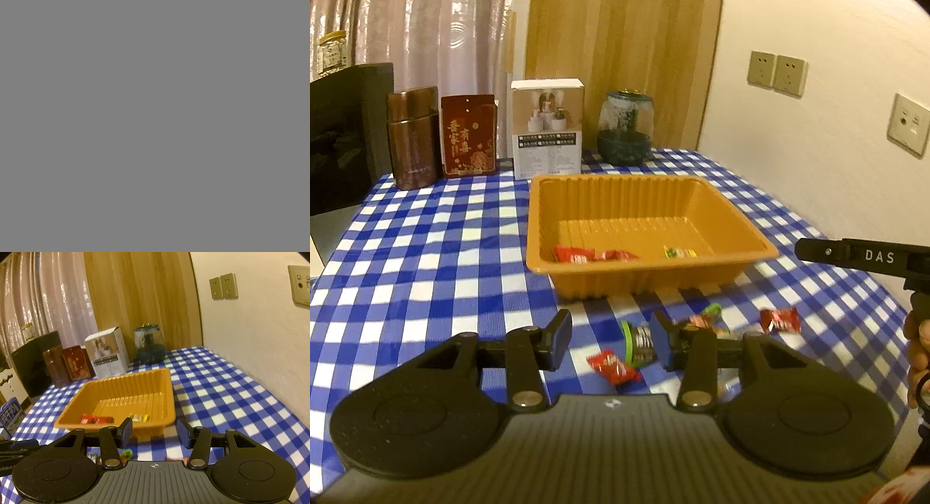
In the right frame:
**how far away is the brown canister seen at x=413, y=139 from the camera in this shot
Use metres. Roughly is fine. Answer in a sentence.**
From the viewpoint of this photo, the brown canister seen at x=413, y=139 is 0.42 metres away.

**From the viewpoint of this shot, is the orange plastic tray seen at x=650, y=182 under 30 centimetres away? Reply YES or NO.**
NO

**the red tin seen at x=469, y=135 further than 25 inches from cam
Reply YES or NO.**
NO

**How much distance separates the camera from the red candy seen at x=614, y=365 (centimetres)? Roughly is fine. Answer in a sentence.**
The camera sees the red candy seen at x=614, y=365 at a depth of 22 centimetres.

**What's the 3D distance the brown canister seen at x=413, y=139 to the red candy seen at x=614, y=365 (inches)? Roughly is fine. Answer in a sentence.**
The Euclidean distance from the brown canister seen at x=413, y=139 to the red candy seen at x=614, y=365 measures 20 inches.

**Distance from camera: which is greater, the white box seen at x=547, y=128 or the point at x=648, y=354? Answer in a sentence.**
Between the white box seen at x=547, y=128 and the point at x=648, y=354, the more distant from the lens is the white box seen at x=547, y=128.

